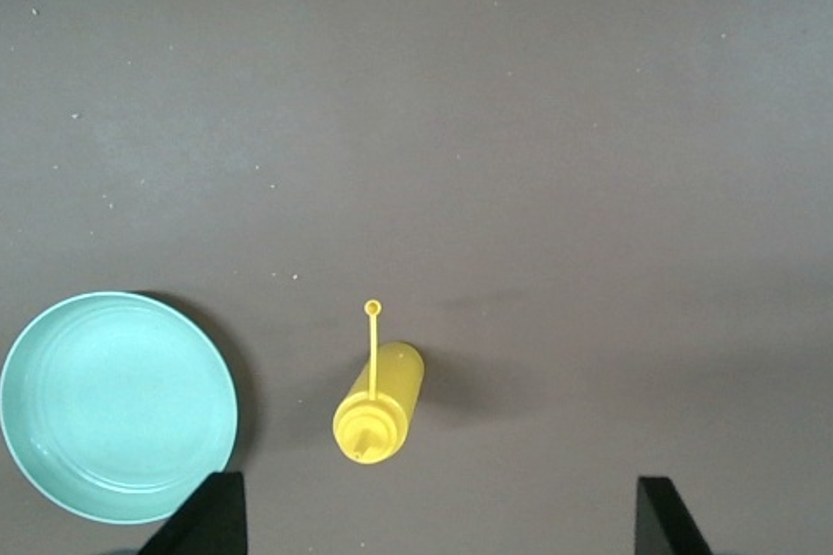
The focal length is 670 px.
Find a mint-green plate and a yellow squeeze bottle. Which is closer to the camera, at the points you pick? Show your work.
Mint-green plate: pixel (115, 387), depth ≈ 56.2 cm
Yellow squeeze bottle: pixel (371, 425), depth ≈ 41.2 cm
Compare the depths: 41.2 < 56.2
Closer to the camera: yellow squeeze bottle
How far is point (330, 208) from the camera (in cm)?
54.9
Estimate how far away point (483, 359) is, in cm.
56.0
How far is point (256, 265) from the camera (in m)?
0.555
